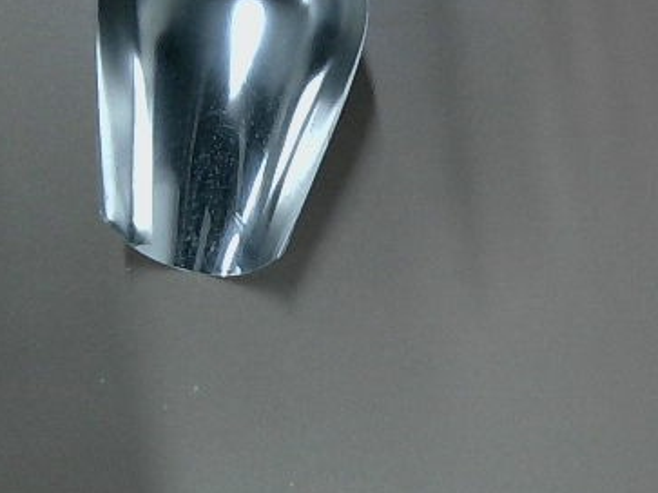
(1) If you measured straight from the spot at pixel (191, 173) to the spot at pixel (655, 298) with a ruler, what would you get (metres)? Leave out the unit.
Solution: 0.195
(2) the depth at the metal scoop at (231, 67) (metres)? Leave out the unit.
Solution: 0.316
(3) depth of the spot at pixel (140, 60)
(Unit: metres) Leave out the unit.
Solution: 0.313
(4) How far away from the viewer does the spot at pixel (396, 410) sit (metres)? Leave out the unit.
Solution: 0.337
